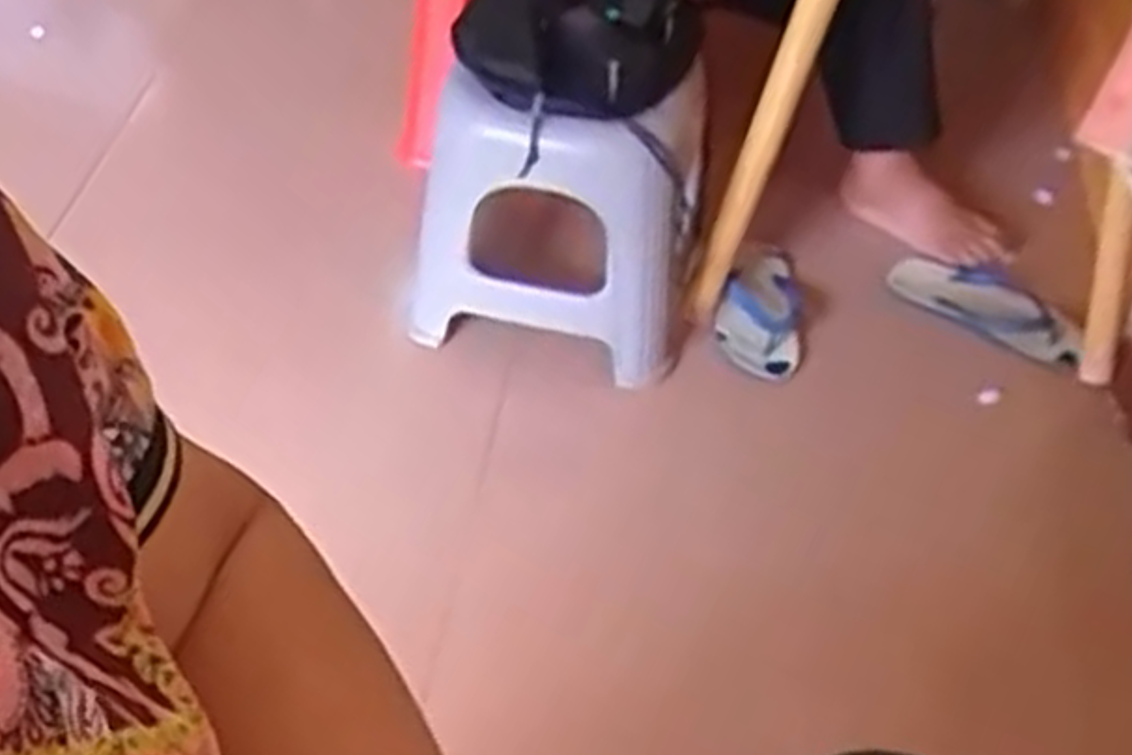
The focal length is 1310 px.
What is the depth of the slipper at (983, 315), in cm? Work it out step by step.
Edge pixels: (893, 264), (1080, 350)
Physical size parallel to the image plane ≈ 25.4 cm
Size in the image = √((1080 - 893)² + (350 - 264)²) = 206 px
Depth = focal length · physical size / size in the image = 1310 · 25.4 / 206 = 161.5 cm
